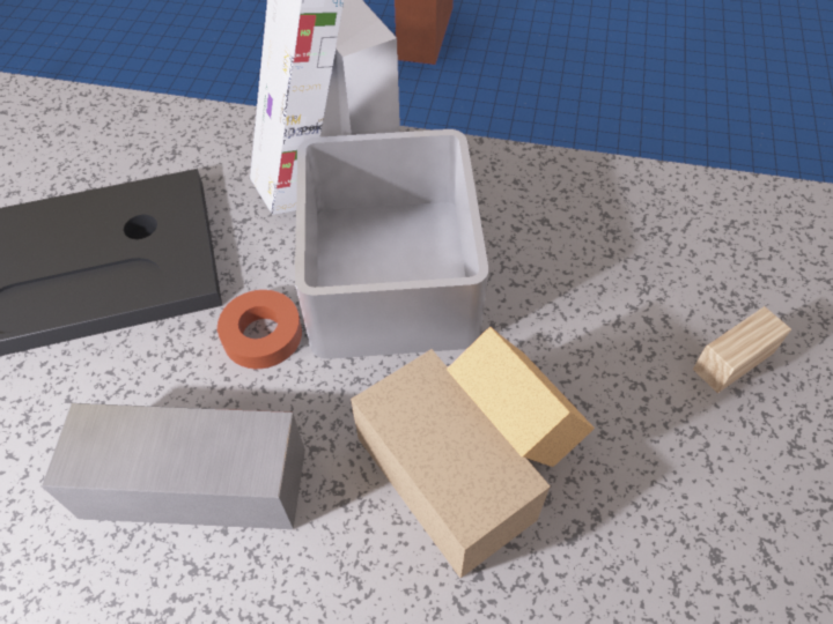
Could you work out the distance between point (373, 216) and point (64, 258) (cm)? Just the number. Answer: 27
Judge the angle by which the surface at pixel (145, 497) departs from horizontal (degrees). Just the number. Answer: 90
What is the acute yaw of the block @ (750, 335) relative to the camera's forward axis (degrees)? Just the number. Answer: 57
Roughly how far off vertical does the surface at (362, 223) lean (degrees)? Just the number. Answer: 90
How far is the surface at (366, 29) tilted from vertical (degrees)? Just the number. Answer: 90
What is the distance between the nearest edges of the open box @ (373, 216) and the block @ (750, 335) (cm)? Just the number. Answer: 17
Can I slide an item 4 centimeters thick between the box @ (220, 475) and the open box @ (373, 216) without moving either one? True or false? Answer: True.
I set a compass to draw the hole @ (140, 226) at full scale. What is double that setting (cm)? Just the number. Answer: 3
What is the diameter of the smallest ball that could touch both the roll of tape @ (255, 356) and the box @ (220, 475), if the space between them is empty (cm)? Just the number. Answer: 7
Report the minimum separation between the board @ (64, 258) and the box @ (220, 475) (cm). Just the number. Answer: 10
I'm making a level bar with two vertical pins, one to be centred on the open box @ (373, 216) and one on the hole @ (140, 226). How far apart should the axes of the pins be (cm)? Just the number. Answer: 22
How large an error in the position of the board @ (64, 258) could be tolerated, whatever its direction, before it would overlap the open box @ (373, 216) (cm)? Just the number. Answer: 7
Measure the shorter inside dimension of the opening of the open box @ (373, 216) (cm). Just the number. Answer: 13
